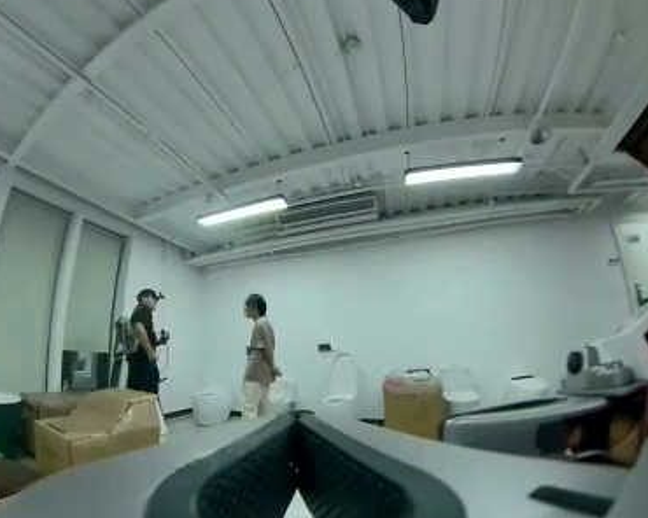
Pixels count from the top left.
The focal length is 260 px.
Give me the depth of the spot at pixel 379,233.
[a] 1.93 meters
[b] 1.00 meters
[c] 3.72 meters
c
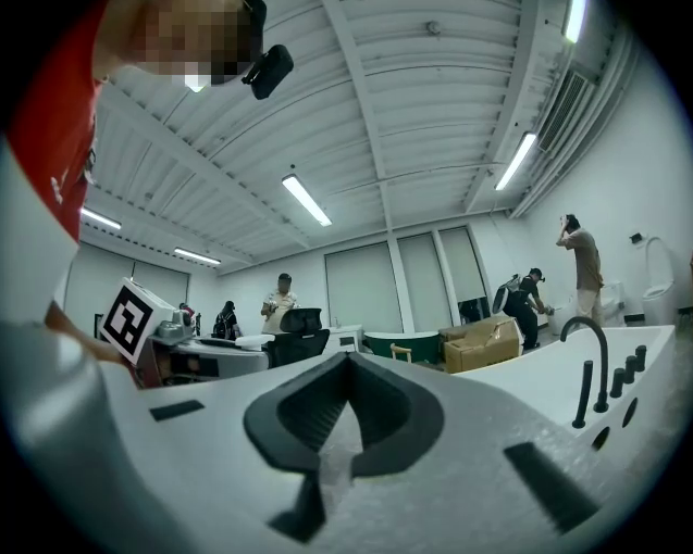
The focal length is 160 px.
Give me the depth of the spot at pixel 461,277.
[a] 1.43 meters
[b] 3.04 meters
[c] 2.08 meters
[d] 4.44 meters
b
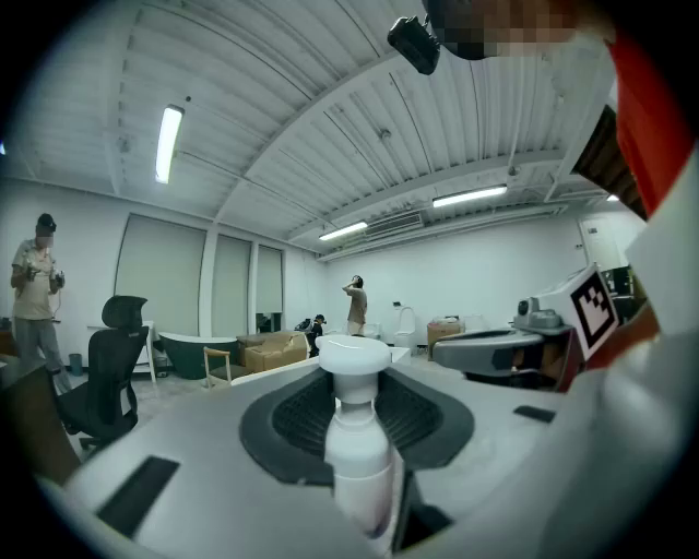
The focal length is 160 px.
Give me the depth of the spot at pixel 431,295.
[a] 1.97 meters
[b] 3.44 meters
b
